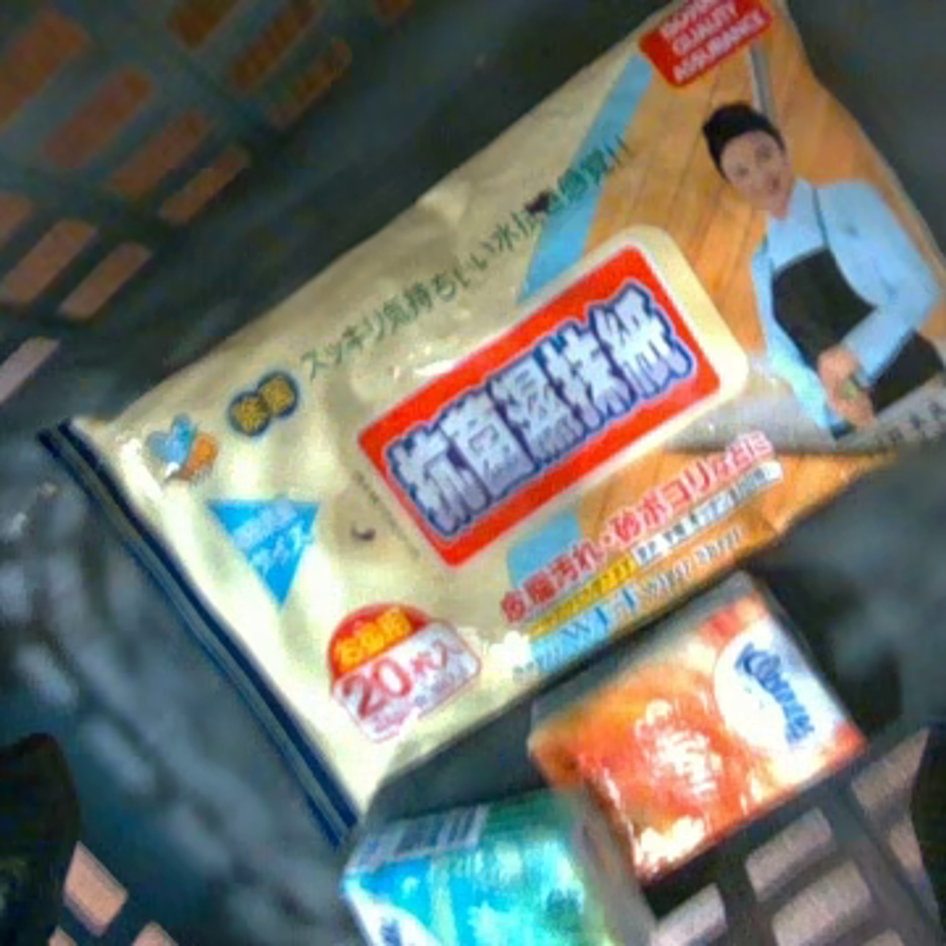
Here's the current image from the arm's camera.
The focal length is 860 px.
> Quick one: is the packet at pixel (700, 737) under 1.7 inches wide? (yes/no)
No.
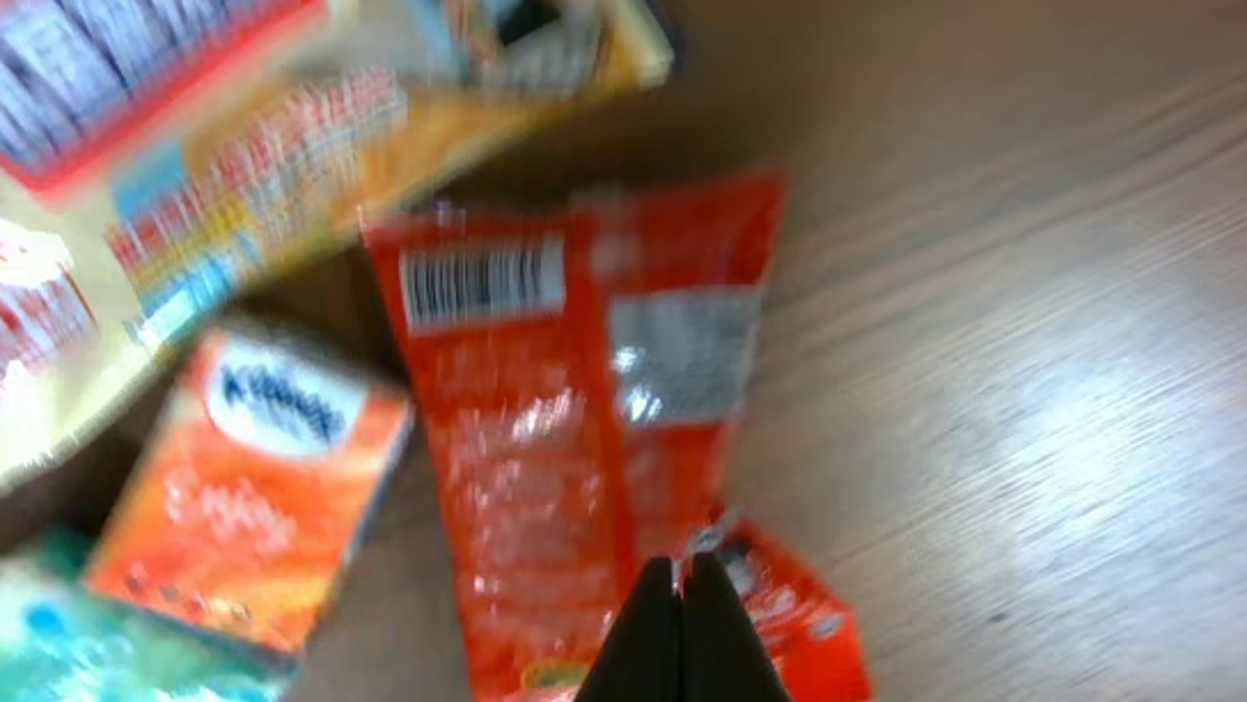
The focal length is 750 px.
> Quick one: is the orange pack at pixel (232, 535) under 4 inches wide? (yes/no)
Yes.
